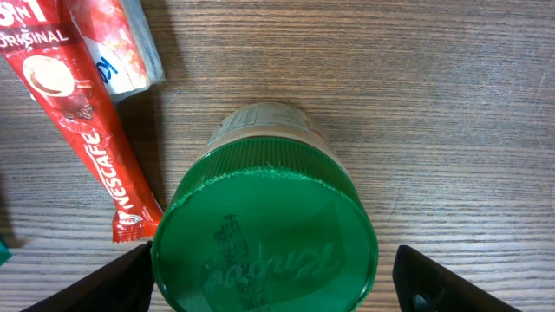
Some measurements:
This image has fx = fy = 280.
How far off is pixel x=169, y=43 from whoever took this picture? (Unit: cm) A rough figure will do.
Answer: 14 cm.
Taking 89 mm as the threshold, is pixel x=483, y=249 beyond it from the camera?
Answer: Yes.
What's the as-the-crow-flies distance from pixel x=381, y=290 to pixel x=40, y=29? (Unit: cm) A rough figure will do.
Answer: 23 cm.
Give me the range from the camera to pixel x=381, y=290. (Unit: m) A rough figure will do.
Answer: 0.20 m.
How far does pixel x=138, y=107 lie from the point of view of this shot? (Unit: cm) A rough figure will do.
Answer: 15 cm.
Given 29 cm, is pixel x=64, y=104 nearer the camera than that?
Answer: Yes.
